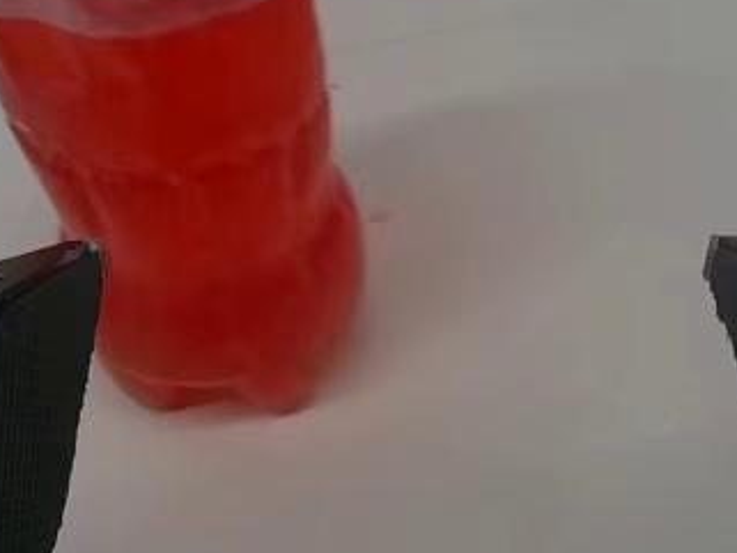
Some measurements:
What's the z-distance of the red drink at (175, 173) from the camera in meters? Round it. Around 0.15 m
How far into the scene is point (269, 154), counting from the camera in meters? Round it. Around 0.15 m
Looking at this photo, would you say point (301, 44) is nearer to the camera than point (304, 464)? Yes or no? Yes
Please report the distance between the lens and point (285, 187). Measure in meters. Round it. Around 0.16 m
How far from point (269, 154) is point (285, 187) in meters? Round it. Around 0.01 m
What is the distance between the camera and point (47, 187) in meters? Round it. Around 0.16 m
